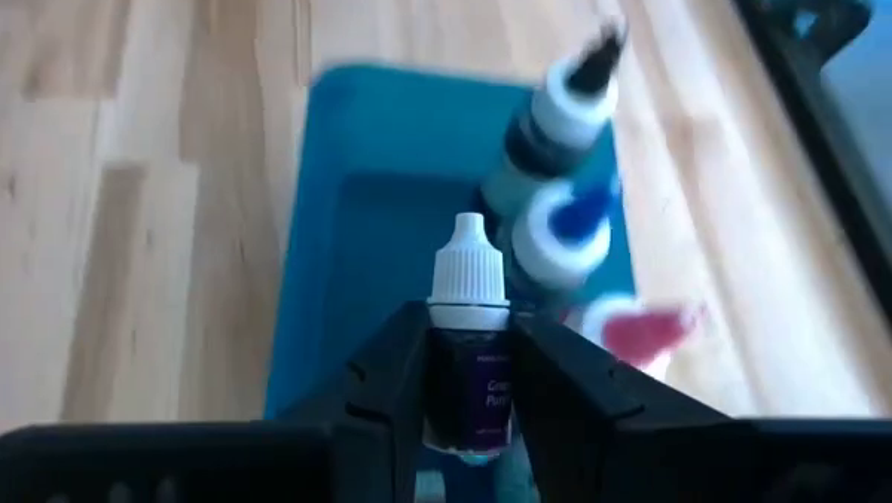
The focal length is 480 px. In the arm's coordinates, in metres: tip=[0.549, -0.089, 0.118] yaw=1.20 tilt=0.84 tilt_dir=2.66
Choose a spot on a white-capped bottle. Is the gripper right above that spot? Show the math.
White-capped bottle: at (469, 341)
Where the gripper would land: (472, 318)
Offset right in the image ≈ -0.005 m
Offset up in the image ≈ -0.009 m
Image right, in the arm's axes = (cos(yaw), sin(yaw)) = (cos(1.20), sin(1.20)) = (0.362, 0.932)
Image up, in the arm's axes = (-sin(yaw), cos(yaw)) = (-0.932, 0.362)
Move = offset right × image right + offset up × image up = -0.005 × (0.362, 0.932) + (-0.009) × (-0.932, 0.362) = (0.007, -0.008) m
Goal = tip + move = (0.549, -0.089) + (0.007, -0.008) = (0.556, -0.097) m
Distance to move = √(0.007² + (-0.008)²) = 0.011 m
Lined up (within 0.02 m)? 0.011 < 0.02, so yes
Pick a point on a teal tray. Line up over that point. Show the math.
Teal tray: at (373, 220)
Where the gripper would land: (472, 318)
Offset right in the image ≈ -0.024 m
Offset up in the image ≈ 0.083 m
Image right, in the arm's axes = (cos(yaw), sin(yaw)) = (cos(1.20), sin(1.20)) = (0.362, 0.932)
Image up, in the arm's axes = (-sin(yaw), cos(yaw)) = (-0.932, 0.362)
Move = offset right × image right + offset up × image up = -0.024 × (0.362, 0.932) + 0.083 × (-0.932, 0.362) = (-0.086, 0.008) m
Goal = tip + move = (0.549, -0.089) + (-0.086, 0.008) = (0.463, -0.081) m
Distance to move = √((-0.086)² + 0.008²) = 0.086 m
Lined up already (within 0.02 m)? 0.086 ≥ 0.02, so no
